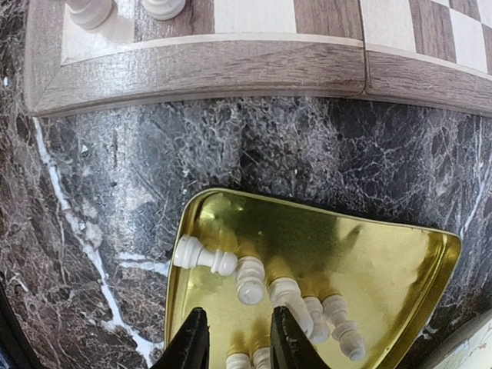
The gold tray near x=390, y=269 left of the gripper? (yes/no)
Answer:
No.
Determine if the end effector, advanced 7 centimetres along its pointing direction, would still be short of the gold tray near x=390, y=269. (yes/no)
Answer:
No.
